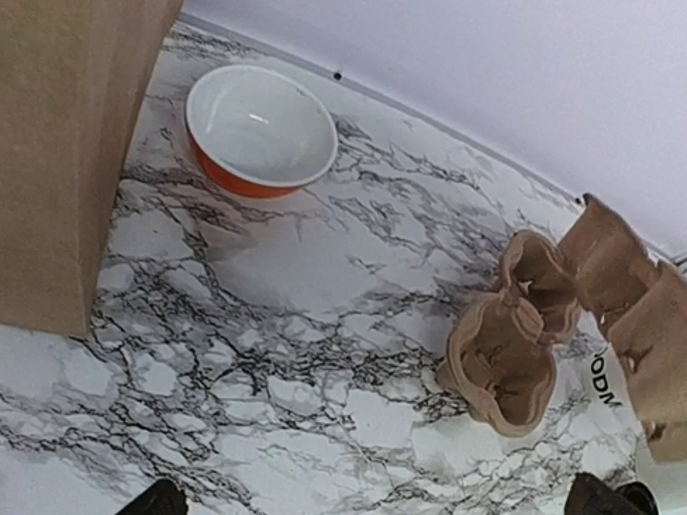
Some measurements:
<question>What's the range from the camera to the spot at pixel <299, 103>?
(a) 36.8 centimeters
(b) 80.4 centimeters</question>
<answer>(a) 36.8 centimeters</answer>
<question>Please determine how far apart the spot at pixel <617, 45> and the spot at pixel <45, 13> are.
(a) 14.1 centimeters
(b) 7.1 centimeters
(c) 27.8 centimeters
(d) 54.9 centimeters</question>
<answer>(d) 54.9 centimeters</answer>
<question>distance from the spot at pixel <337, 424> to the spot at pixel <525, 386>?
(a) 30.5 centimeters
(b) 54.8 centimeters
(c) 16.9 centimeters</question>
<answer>(c) 16.9 centimeters</answer>
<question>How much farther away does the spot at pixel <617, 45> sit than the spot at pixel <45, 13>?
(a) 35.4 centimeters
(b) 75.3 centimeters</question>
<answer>(a) 35.4 centimeters</answer>
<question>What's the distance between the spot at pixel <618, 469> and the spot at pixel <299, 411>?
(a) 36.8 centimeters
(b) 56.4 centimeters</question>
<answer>(a) 36.8 centimeters</answer>
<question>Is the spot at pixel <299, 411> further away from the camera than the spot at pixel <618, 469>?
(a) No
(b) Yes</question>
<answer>(a) No</answer>
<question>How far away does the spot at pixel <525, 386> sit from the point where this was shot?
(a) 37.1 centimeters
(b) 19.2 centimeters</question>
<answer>(a) 37.1 centimeters</answer>
